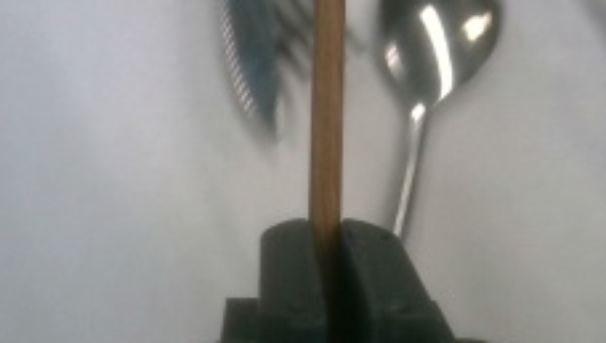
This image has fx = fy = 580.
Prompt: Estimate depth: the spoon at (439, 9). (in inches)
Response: 7.2in

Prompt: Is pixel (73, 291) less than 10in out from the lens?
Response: Yes

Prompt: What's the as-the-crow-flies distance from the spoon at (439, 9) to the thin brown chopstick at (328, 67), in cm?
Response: 10.3cm

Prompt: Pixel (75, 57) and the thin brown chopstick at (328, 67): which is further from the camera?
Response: Pixel (75, 57)

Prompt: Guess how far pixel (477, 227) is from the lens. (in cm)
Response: 17.1cm

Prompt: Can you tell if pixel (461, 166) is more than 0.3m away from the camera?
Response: No

